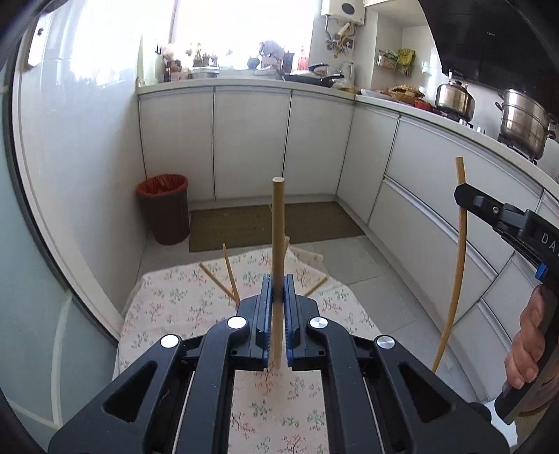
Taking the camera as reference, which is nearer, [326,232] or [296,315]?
[296,315]

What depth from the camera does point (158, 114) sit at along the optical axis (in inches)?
33.64

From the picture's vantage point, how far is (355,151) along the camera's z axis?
1.185 m

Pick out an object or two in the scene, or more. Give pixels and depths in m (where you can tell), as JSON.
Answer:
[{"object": "red-lined bin", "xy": [164, 213], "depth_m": 0.896}, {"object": "floral table", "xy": [168, 300], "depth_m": 0.476}, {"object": "wooden chopstick", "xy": [278, 244]}]

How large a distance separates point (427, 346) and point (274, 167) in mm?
1224

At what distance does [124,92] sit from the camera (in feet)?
1.963

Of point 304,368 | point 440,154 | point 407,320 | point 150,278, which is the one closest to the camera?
point 304,368

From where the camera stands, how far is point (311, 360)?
0.226ft

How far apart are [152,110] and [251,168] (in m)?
0.655

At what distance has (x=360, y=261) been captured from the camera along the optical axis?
1.059 metres

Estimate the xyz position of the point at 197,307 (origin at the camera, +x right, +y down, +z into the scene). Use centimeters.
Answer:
(-20.1, 19.3, 47.6)

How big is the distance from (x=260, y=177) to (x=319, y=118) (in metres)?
0.493

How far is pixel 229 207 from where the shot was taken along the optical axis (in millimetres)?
1332

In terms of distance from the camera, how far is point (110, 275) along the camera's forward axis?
575 mm

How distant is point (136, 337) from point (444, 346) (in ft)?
1.845

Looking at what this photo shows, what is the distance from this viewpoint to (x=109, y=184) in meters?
0.597

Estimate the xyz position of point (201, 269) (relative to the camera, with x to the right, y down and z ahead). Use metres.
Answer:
(-0.220, 0.115, 0.567)

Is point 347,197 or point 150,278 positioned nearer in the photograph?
point 150,278
